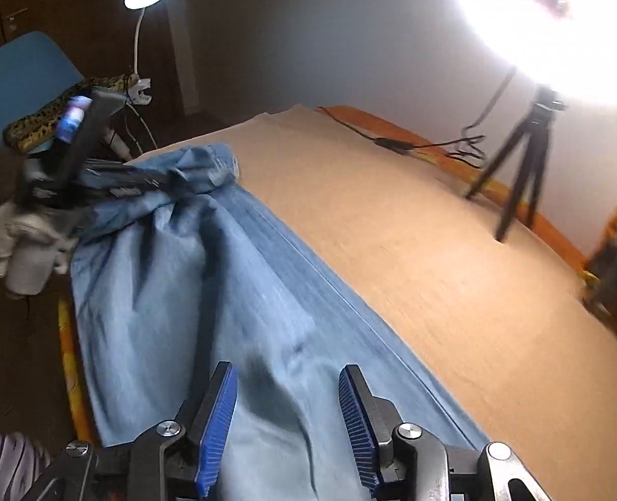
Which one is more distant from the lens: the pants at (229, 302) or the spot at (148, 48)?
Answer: the spot at (148, 48)
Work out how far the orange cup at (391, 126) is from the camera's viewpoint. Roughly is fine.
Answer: no orange cup in this image
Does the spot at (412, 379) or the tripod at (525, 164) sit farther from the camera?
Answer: the tripod at (525, 164)
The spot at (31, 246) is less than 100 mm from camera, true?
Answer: no
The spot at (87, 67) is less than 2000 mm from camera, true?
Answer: yes
